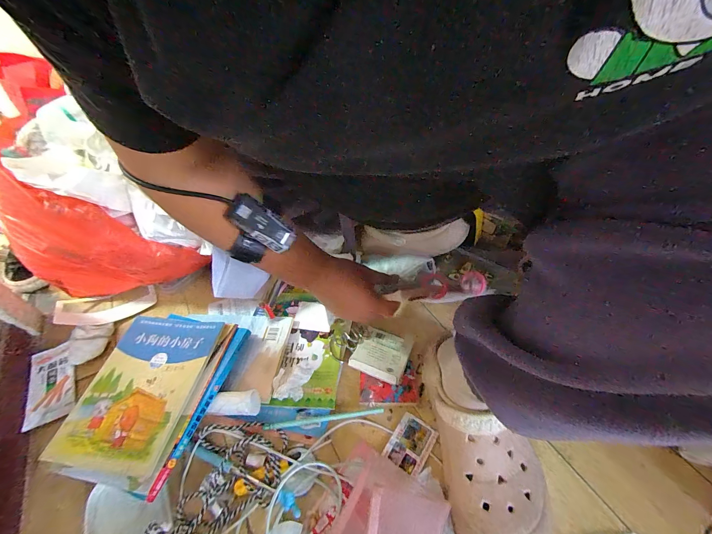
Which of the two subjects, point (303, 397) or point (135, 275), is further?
point (135, 275)

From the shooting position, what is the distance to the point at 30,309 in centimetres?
58.3

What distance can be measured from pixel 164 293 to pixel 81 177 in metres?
0.241

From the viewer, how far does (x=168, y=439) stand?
1.329 ft

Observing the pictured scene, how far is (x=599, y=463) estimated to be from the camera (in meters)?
0.431

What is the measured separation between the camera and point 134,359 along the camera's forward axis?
0.494m

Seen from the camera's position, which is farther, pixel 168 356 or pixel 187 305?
pixel 187 305

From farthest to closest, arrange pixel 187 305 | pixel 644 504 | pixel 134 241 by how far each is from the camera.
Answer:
pixel 187 305 > pixel 134 241 > pixel 644 504

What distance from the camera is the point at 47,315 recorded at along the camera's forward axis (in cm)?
60.6

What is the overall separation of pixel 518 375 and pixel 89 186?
0.640 metres

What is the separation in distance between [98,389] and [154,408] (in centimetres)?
10.4

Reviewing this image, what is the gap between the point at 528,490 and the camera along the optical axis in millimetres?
356

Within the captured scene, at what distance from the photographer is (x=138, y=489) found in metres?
0.373

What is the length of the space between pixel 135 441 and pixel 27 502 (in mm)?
143

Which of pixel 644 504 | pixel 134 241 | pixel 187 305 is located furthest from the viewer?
pixel 187 305

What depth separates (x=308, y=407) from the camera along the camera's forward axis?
46.5 cm

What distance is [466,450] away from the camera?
0.379 m

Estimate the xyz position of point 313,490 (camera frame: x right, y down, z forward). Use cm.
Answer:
(-5.5, 29.1, 40.7)

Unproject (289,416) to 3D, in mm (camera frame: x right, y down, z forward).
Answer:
(-98, 221, 463)

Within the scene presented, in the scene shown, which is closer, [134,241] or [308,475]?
[308,475]

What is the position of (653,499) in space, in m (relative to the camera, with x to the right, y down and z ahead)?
(0.378, 0.296, 0.398)

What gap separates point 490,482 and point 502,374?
15.3 cm

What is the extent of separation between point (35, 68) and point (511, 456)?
3.915 ft
